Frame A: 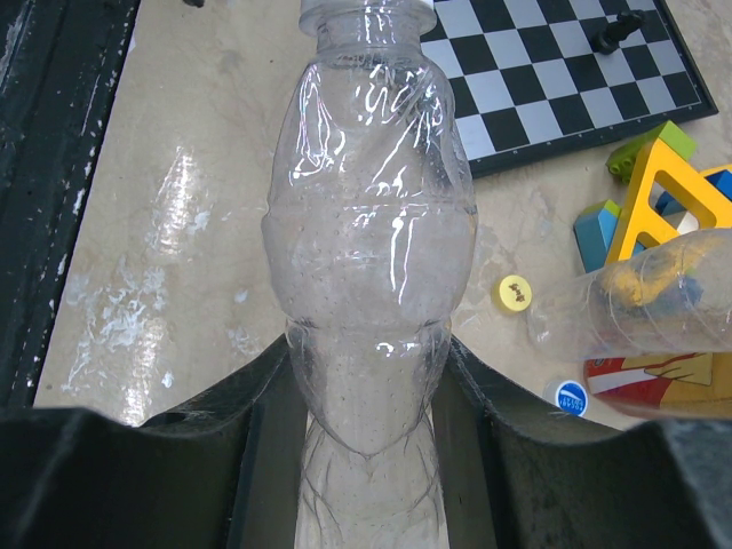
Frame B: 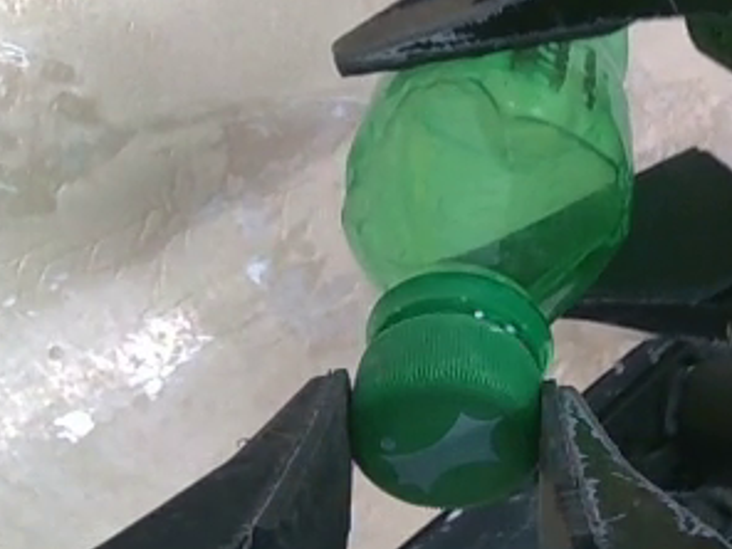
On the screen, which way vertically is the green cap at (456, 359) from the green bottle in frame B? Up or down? down
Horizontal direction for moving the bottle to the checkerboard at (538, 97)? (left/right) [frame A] right
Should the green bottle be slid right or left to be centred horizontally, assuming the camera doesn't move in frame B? left
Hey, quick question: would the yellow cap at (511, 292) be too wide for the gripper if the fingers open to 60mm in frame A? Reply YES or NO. NO
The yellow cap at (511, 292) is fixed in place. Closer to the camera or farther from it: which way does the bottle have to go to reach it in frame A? farther
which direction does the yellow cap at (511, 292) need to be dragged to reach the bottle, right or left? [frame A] left
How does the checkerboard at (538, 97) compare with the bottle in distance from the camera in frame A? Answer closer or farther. farther
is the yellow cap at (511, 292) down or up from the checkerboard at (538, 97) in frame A down
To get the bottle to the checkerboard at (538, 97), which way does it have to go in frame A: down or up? up
